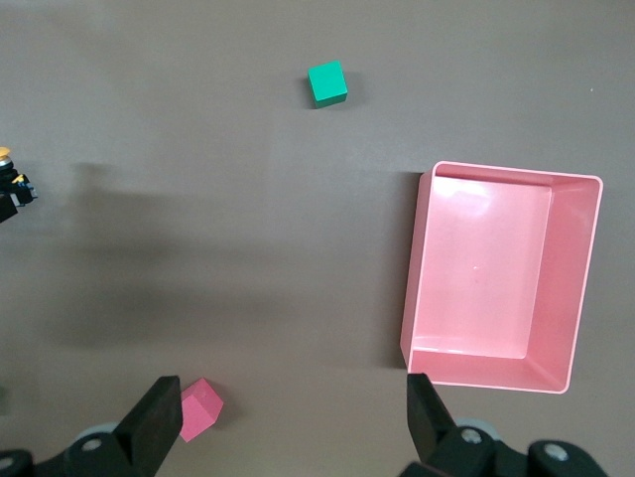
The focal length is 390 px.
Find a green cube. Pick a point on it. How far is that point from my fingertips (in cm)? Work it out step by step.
Where the fingertips would meet: pixel (294, 380), depth: about 16.4 cm
Green cube: pixel (327, 79), depth: about 55.9 cm
Ahead = object depth - fingertip depth = 55.9 - 16.4 = 39.5 cm
Right of the fingertips: about 2.2 cm
Down from the fingertips: about -29.3 cm
Total distance = sqrt(ahead^2 + right^2 + down^2) = sqrt(39.5^2 + 2.2^2 + (-29.3)^2) = 49.2 cm
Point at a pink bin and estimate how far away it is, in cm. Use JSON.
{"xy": [503, 238], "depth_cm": 63.9}
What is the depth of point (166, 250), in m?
0.64
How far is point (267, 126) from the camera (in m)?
0.62
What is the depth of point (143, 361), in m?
0.66
